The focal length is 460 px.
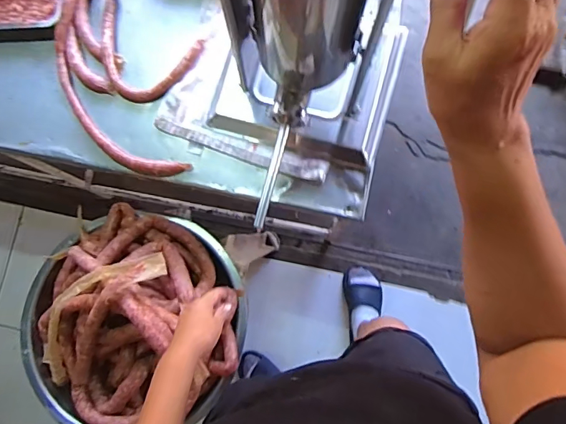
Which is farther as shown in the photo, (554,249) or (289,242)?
(289,242)

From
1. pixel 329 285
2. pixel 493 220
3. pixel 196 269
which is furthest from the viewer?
pixel 329 285

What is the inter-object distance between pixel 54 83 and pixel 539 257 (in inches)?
32.76

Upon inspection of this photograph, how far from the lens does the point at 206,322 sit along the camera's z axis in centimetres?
64.0

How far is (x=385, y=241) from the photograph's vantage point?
1.495 m

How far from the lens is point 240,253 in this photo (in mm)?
1108

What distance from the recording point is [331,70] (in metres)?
0.691

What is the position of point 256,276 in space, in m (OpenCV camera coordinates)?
(-0.082, 0.195, 1.387)

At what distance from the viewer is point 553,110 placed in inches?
57.93

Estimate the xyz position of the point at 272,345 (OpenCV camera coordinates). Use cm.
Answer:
(-3.3, 39.9, 137.6)

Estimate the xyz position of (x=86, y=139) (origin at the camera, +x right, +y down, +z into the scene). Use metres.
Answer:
(-0.360, -0.133, 0.814)

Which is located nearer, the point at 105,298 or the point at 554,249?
the point at 554,249

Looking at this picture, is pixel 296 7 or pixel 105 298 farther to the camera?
pixel 105 298

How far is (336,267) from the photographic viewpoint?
57.31 inches

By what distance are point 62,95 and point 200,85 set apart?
26.3 cm

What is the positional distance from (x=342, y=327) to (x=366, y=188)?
0.699 metres

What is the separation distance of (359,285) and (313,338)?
20.9 centimetres

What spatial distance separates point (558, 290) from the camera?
0.365 meters

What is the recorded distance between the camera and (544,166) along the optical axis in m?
1.498

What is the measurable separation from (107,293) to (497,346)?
61.7cm

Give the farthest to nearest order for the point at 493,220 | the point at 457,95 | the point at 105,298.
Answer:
the point at 105,298, the point at 493,220, the point at 457,95

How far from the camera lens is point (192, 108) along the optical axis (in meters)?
0.820

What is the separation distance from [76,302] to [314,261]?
2.576ft
